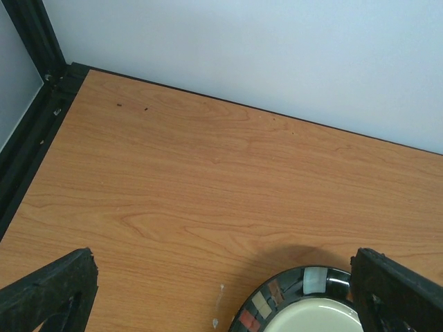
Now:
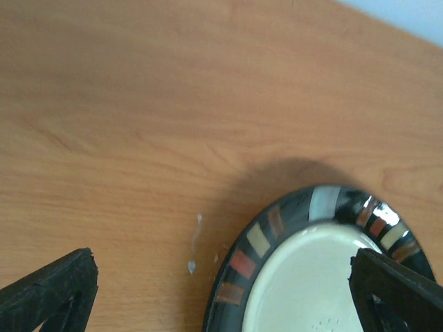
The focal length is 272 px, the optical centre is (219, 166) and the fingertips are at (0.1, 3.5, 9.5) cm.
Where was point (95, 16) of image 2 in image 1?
[164, 156]
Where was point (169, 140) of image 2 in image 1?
[203, 231]
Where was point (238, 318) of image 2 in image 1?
out of view
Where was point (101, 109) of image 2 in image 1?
[163, 212]
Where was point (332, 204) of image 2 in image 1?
[322, 281]
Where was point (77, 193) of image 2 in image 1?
[145, 264]
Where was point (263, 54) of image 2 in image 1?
[271, 171]
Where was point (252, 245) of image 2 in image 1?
[257, 308]
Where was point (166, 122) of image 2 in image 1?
[202, 219]
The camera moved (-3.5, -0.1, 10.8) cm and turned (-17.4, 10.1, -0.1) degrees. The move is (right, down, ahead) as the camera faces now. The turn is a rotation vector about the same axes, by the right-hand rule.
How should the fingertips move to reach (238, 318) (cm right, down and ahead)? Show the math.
In image 1: out of view, so can't triangulate
Depth by eye ≈ 17.7 cm
Right of the camera = (x − centre x) × depth ÷ focal length = (238 − 219) × 17.7 ÷ 272 = 1.2 cm
Down from the camera = (y − centre y) × depth ÷ focal length = (318 − 166) × 17.7 ÷ 272 = 9.9 cm
Offset = (right, down, depth) − fingertips = (1.2, 9.9, 17.7) − (0.1, 3.5, 9.5) = (1.1, 6.4, 8.2) cm
Would closing now pinch that exact spot? no
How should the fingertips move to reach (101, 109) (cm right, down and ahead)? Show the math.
In image 1: (163, 212)
Lens distortion: small
Corrected for the turn = (163, 212) rotated by (17.4, -10.1, 0.1) degrees = (111, 129)
Shift in y = 129 − 109 = 20 px
Pixels from centre = 129 − 166 = -37 px
Depth = (focal length × move down − pixels from centre × move ahead) ÷ shift = (272 × (-0.1) − (-37) × 10.8) ÷ 20 = (-27.2 − (-399.6)) ÷ 20 = 372.4 ÷ 20 = 18.6 cm
Right of the camera = (x − centre x) × depth ÷ focal length = (101 − 219) × 18.6 ÷ 272 = -8.1 cm
Down from the camera = (y − centre y) × depth ÷ focal length = (109 − 166) × 18.6 ÷ 272 = -3.9 cm
Offset = (right, down, depth) − fingertips = (-8.1, -3.9, 18.6) − (0.1, 3.5, 9.5) = (-8.2, -7.4, 9.1) cm
Would closing now pinch that exact spot? no
